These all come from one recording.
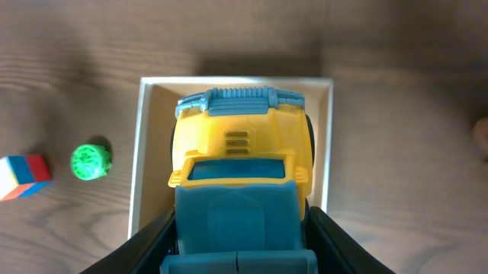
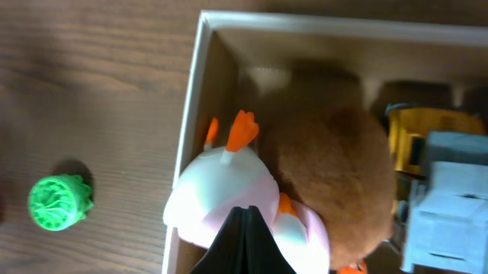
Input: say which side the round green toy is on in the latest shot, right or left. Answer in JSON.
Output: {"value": "left"}
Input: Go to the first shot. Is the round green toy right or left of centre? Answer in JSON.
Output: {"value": "left"}
